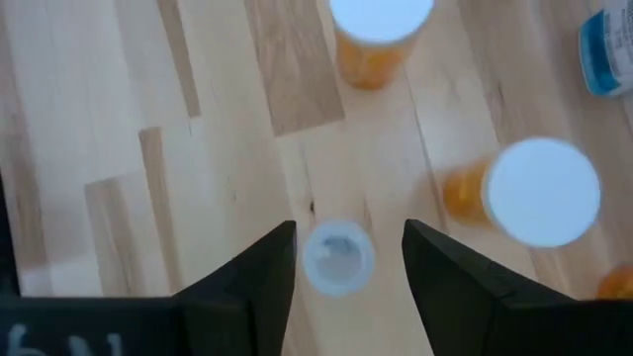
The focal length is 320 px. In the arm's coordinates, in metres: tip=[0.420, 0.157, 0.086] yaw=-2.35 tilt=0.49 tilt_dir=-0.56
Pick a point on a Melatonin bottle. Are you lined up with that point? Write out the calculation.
Melatonin bottle: at (607, 29)
Where the gripper would land: (356, 228)
Gap right in the picture ≈ 0.141 m
Gap up in the picture ≈ 0.110 m
Picture right, in the arm's axes = (cos(yaw), sin(yaw)) = (cos(-2.35), sin(-2.35)) = (-0.703, -0.711)
Picture up, in the arm's axes = (-sin(yaw), cos(yaw)) = (0.711, -0.703)
Move = gap right × picture right + gap up × picture up = 0.141 × (-0.703, -0.711) + 0.110 × (0.711, -0.703) = (-0.021, -0.178) m
Goal = tip + move = (0.420, 0.157) + (-0.021, -0.178) = (0.399, -0.021) m
Distance to move = √((-0.021)² + (-0.178)²) = 0.179 m
Lined up (within 0.02 m)? 0.179 ≥ 0.02, so no
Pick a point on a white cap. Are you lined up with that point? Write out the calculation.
White cap: at (541, 187)
Where the gripper would land: (356, 228)
Gap right in the picture ≈ 0.076 m
Gap up in the picture ≈ 0.018 m
Picture right, in the arm's axes = (cos(yaw), sin(yaw)) = (cos(-2.35), sin(-2.35)) = (-0.703, -0.711)
Picture up, in the arm's axes = (-sin(yaw), cos(yaw)) = (0.711, -0.703)
Move = gap right × picture right + gap up × picture up = 0.076 × (-0.703, -0.711) + 0.018 × (0.711, -0.703) = (-0.041, -0.067) m
Goal = tip + move = (0.420, 0.157) + (-0.041, -0.067) = (0.379, 0.090) m
Distance to move = √((-0.041)² + (-0.067)²) = 0.079 m
Lined up (within 0.02 m)? 0.079 ≥ 0.02, so no
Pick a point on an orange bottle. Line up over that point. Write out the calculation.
Orange bottle: at (379, 24)
Where the gripper would land: (356, 228)
Gap right in the picture ≈ 0.013 m
Gap up in the picture ≈ 0.087 m
Picture right, in the arm's axes = (cos(yaw), sin(yaw)) = (cos(-2.35), sin(-2.35)) = (-0.703, -0.711)
Picture up, in the arm's axes = (-sin(yaw), cos(yaw)) = (0.711, -0.703)
Move = gap right × picture right + gap up × picture up = 0.013 × (-0.703, -0.711) + 0.087 × (0.711, -0.703) = (0.053, -0.070) m
Goal = tip + move = (0.420, 0.157) + (0.053, -0.070) = (0.473, 0.087) m
Distance to move = √(0.053² + (-0.070)²) = 0.088 m
Lined up already (within 0.02 m)? 0.088 ≥ 0.02, so no
